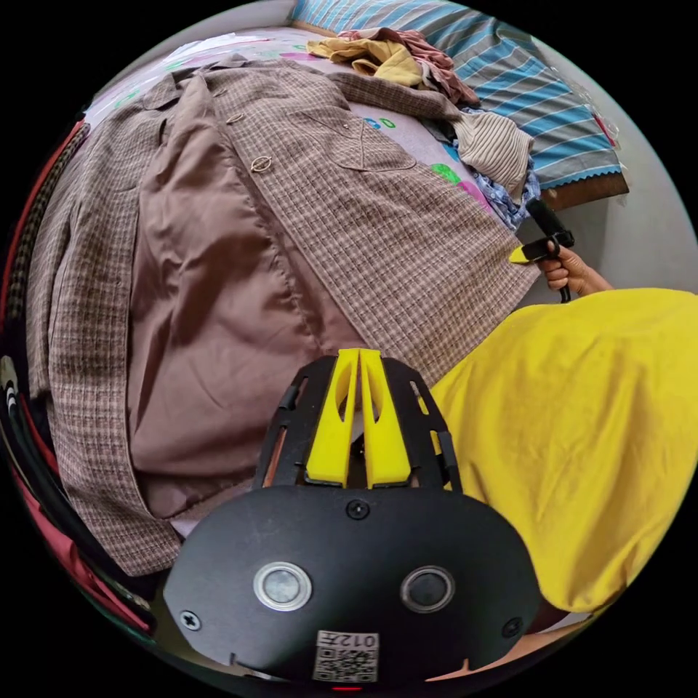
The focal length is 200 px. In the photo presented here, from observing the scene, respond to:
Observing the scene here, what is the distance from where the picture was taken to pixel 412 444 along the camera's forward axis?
0.231 feet

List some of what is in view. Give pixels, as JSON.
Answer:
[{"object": "yellow shirt", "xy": [581, 436]}, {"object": "bed", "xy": [430, 149]}, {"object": "striped pillow", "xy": [523, 87]}]

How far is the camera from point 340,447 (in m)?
0.070

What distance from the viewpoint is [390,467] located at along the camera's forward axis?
2.50 inches

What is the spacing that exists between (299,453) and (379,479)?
0.097ft

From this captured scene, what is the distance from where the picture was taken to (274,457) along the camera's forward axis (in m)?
0.066

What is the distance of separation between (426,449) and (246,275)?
218mm

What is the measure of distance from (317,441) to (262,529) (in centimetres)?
3.7

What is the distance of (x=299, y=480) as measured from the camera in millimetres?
60

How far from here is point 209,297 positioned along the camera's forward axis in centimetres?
17.4

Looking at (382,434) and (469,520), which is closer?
(469,520)

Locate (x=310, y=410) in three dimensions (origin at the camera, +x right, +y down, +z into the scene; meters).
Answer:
(-0.018, 0.023, 0.083)

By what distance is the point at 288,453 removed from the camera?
6.6 centimetres

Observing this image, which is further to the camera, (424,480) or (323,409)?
(323,409)

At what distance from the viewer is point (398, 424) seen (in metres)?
0.078

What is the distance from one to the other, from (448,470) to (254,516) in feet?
0.216

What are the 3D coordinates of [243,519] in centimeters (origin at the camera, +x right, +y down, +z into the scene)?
(-3.1, 4.6, 4.1)

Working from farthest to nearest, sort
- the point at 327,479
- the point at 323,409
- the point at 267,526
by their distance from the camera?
the point at 323,409 → the point at 327,479 → the point at 267,526
